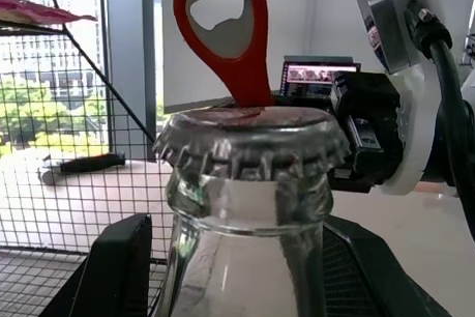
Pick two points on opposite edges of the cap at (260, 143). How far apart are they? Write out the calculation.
Physical size ≈ 3.6 cm
Opposite edges: (155, 143), (348, 143)
Size in pixels = 348 − 155 = 193 px
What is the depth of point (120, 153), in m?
0.695
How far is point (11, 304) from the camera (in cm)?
30.4
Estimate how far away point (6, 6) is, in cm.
22.2
